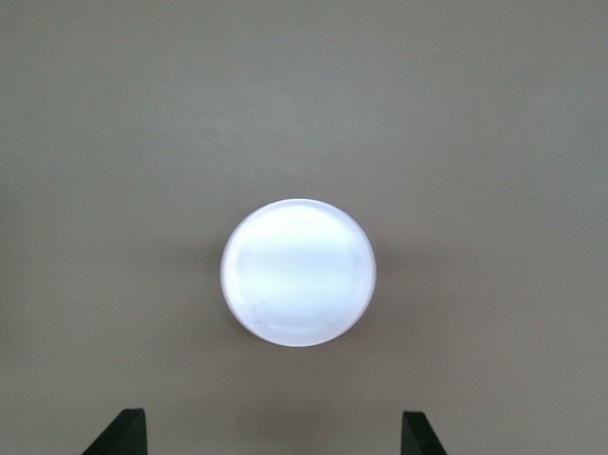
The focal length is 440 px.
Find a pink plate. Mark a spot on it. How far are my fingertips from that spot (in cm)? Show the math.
Where the fingertips would meet: at (278, 422), depth ≈ 16.4 cm
Pink plate: at (299, 274), depth ≈ 53.9 cm
Ahead = object depth - fingertip depth = 53.9 - 16.4 = 37.5 cm
Right of the fingertips ≈ 0.1 cm
Down from the fingertips ≈ -4.6 cm
Distance = √(ahead² + right² + down²) = √(37.5² + 0.1² + (-4.6)²) = 37.8 cm
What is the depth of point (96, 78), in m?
0.49
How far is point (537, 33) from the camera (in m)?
0.51
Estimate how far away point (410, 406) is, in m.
0.58
